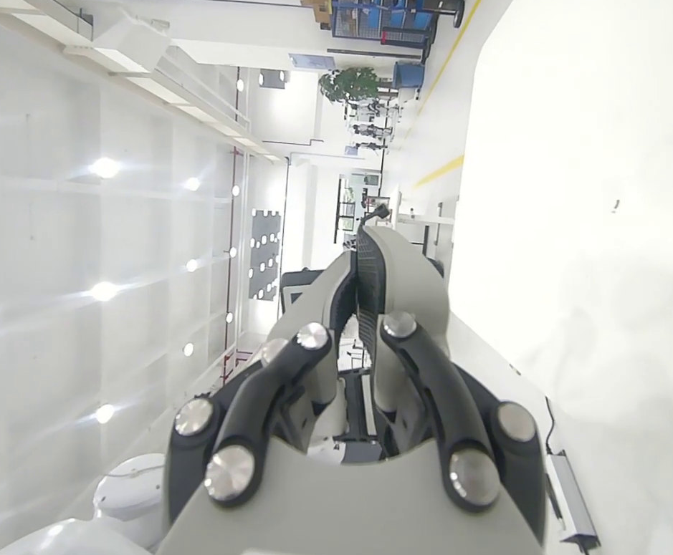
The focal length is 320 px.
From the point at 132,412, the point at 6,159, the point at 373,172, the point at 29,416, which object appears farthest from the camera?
the point at 373,172

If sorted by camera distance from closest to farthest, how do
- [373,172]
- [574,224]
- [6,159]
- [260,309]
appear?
[574,224], [6,159], [373,172], [260,309]

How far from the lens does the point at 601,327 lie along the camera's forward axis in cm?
27.6

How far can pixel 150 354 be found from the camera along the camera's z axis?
6.195 m

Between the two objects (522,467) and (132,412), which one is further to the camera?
(132,412)

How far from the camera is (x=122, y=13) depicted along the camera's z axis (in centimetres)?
410.0

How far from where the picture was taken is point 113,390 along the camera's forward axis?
559.2 centimetres

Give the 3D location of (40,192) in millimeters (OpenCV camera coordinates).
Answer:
(-3855, -1144, 4344)

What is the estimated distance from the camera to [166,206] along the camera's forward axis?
621.3cm

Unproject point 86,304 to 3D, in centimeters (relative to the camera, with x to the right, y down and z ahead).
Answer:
(-371.1, 36.0, 507.7)

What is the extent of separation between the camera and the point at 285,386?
7.9 cm

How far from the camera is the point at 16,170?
4108 millimetres

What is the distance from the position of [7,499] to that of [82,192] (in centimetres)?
403.2

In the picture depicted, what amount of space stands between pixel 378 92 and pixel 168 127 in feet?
13.376

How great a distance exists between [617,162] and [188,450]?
367mm

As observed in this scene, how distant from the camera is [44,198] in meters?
4.410

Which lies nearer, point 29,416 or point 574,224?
point 574,224

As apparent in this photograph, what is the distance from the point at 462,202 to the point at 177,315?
22.984ft

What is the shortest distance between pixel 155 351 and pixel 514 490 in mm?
7206

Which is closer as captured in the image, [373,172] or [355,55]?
[355,55]

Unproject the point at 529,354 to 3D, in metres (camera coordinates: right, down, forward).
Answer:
(0.240, 0.092, 0.390)

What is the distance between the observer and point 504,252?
471mm

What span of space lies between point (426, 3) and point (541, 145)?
400.4 centimetres
